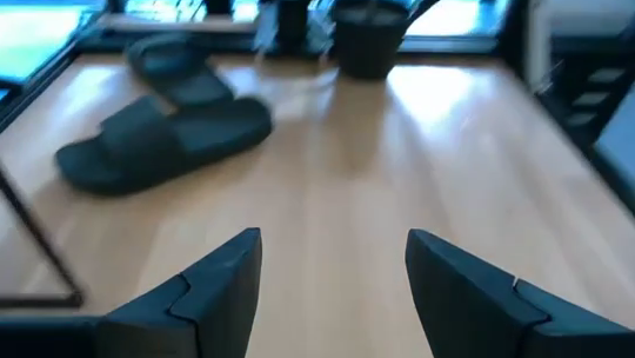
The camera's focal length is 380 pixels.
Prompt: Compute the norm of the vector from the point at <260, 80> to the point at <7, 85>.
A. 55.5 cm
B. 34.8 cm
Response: B.

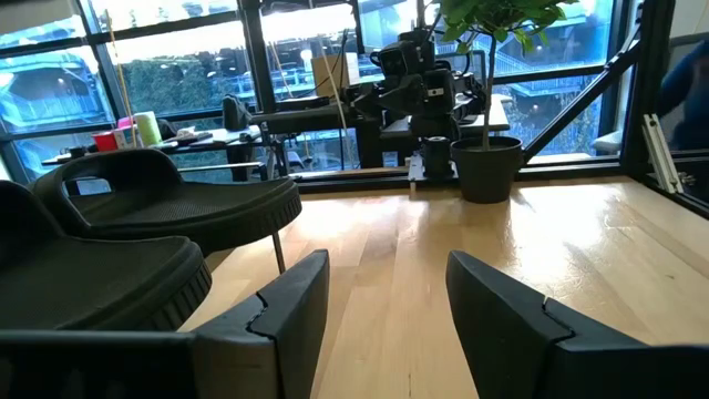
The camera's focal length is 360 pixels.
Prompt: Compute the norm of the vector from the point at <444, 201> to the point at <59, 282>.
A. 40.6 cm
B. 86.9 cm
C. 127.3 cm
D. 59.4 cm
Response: D.

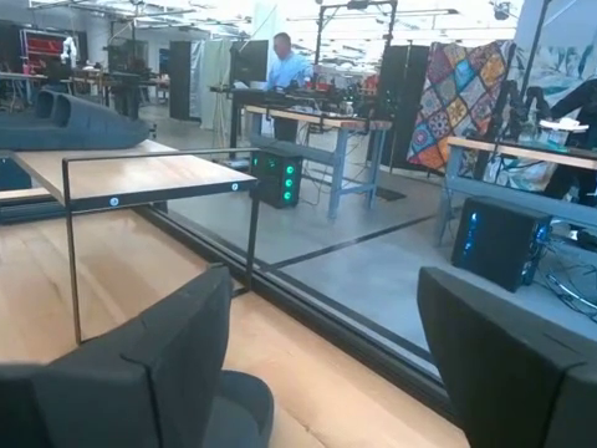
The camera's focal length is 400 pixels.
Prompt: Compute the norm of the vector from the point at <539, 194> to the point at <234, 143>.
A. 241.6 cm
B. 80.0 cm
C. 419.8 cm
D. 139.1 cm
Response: A.

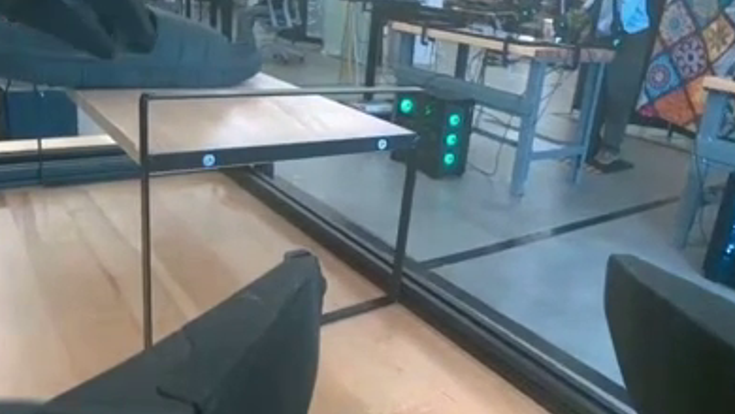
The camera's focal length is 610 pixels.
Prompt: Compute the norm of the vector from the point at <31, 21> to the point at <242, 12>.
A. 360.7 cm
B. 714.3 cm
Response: A.

